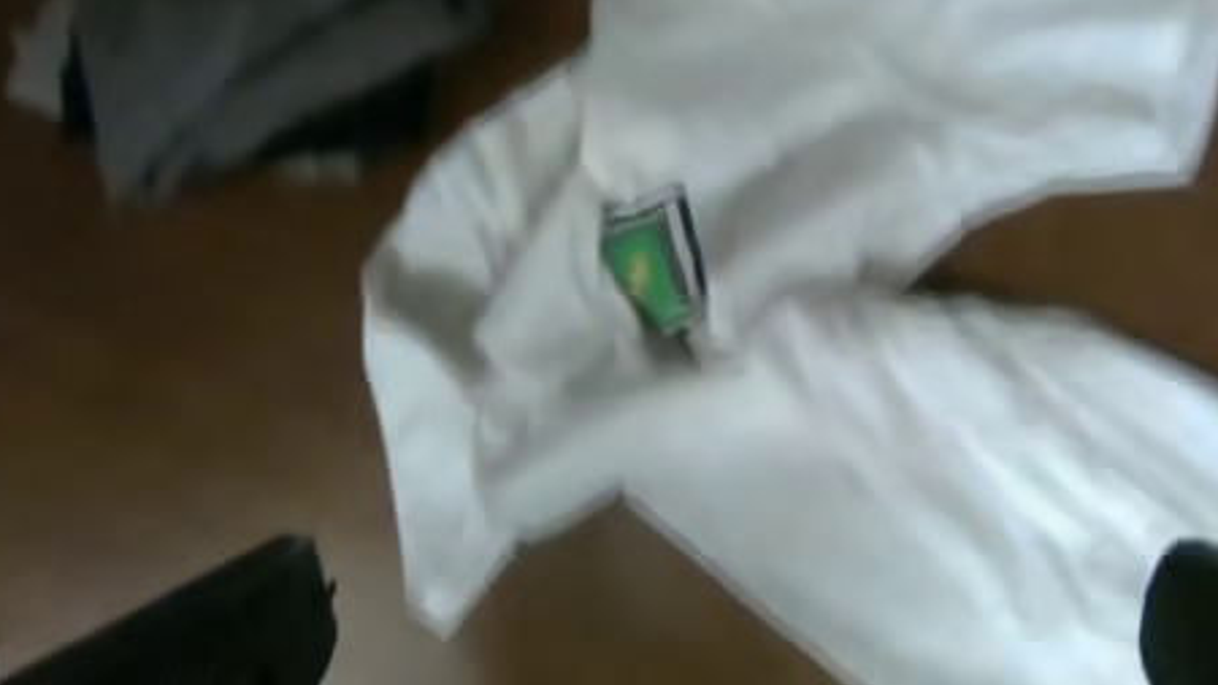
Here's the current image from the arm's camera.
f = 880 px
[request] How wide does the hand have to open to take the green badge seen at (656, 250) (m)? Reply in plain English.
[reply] The width of the green badge seen at (656, 250) is 0.047 m.
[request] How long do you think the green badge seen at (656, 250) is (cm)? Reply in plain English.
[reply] The overall length of the green badge seen at (656, 250) works out to 7.5 cm.
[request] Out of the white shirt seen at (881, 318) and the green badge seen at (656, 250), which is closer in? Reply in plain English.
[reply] Comparing the white shirt seen at (881, 318) with the green badge seen at (656, 250), the nearer to the camera is the white shirt.
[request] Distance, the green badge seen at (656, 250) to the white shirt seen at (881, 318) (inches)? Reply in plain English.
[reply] The distance separating the green badge seen at (656, 250) and the white shirt seen at (881, 318) is roughly 5.0 in.
